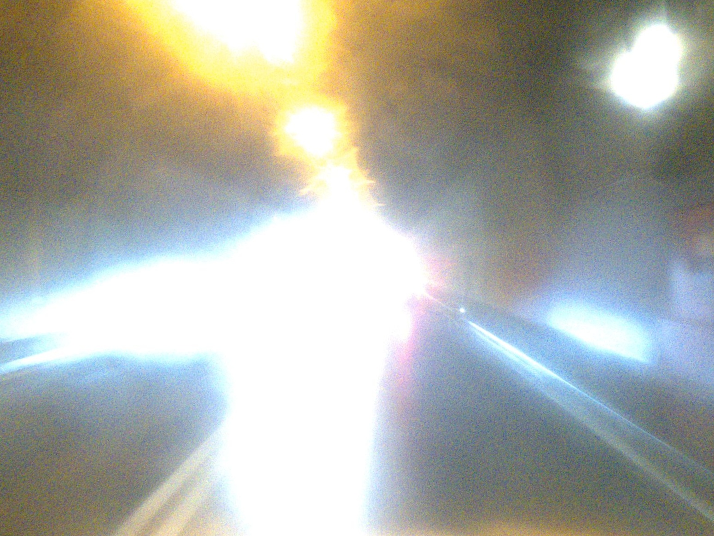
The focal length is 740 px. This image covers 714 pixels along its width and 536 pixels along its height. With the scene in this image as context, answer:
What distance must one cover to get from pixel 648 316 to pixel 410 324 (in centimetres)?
1614

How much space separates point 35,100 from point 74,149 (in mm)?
2321

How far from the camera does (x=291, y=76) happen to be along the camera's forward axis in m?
14.2

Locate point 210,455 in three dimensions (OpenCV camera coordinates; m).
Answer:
(-1.18, 1.43, 6.05)

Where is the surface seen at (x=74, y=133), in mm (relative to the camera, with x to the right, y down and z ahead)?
(-5709, -2587, 15403)

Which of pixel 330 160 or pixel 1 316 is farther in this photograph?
pixel 330 160

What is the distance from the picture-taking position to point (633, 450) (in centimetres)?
630

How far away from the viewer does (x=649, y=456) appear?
5960 millimetres

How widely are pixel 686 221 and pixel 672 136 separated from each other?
3.57 feet

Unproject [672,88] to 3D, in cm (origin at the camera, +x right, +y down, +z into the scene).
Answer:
(392, -213, 904)

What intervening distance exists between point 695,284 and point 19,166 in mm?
11315

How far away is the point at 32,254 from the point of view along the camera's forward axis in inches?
562

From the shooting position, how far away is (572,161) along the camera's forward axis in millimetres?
14035

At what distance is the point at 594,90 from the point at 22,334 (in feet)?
34.7

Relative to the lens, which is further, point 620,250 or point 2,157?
point 2,157

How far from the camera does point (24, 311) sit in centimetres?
1400

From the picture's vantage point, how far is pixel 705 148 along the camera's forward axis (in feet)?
28.3

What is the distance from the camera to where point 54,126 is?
15.0 meters

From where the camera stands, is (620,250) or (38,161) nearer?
(620,250)

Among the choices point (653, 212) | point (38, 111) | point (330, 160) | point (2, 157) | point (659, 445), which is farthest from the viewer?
point (330, 160)

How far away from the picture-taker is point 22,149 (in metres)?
13.4

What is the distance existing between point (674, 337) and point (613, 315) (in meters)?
2.51

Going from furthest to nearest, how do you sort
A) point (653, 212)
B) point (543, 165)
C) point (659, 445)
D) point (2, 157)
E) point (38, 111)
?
point (543, 165) > point (38, 111) > point (2, 157) > point (653, 212) > point (659, 445)
